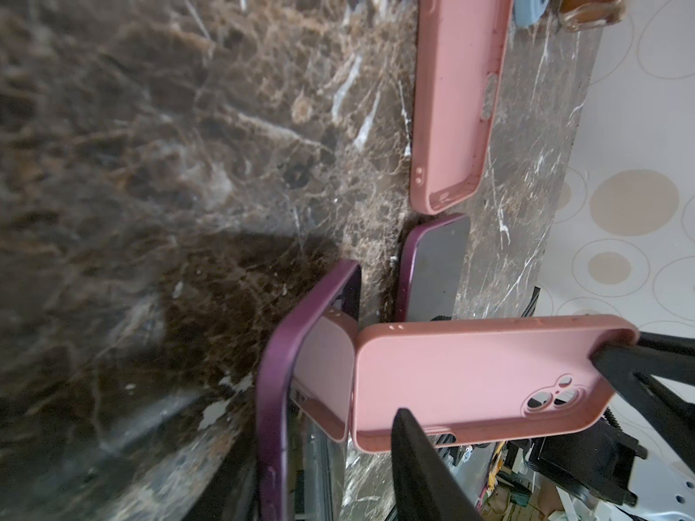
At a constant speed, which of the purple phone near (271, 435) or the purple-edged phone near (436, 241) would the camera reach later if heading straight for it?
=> the purple-edged phone
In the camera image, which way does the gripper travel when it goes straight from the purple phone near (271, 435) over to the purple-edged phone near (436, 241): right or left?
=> right
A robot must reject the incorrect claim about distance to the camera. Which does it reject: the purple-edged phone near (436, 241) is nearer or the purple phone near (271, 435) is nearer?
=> the purple-edged phone is nearer
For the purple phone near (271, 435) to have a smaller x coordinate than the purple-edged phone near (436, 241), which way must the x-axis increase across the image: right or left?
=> right
